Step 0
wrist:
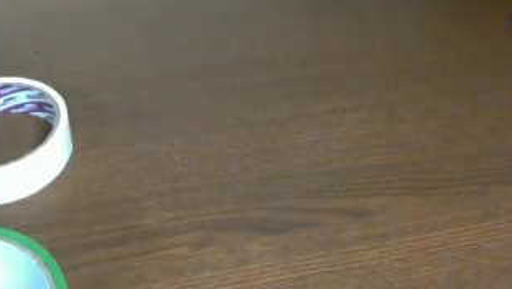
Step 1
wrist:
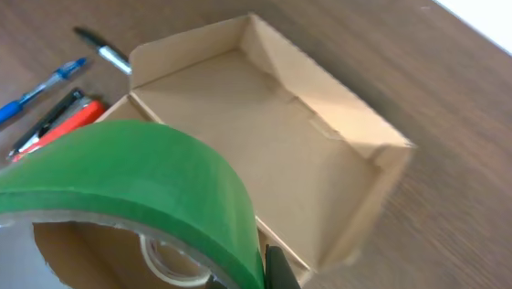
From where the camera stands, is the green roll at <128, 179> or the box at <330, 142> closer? the green roll
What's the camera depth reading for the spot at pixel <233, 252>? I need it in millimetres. ~73 millimetres
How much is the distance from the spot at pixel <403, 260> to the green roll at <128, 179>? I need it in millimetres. ~300 millimetres
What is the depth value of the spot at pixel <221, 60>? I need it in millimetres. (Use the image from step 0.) ~416 millimetres
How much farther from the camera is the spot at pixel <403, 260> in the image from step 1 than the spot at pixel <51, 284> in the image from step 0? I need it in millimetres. 88 millimetres
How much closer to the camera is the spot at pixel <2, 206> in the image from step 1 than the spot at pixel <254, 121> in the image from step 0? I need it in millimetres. 304 millimetres
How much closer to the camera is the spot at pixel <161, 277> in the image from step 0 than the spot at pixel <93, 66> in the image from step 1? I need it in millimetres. 87 millimetres
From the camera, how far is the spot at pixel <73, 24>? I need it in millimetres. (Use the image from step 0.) ~436 millimetres
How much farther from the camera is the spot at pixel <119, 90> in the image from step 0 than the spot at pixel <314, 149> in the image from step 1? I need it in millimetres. 113 millimetres
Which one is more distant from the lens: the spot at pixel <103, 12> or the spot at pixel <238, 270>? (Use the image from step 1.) the spot at pixel <103, 12>
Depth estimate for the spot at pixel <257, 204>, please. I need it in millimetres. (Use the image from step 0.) ~313 millimetres
